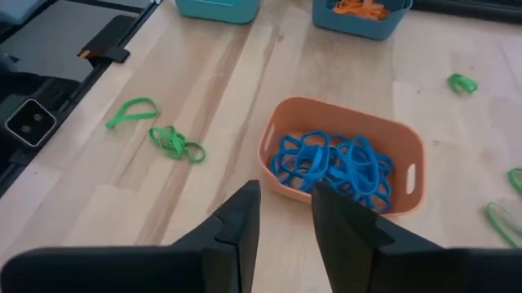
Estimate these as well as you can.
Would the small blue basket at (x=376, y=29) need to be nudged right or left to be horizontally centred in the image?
Left.

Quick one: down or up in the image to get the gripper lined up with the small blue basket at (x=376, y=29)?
Up.

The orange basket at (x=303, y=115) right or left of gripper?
Right.

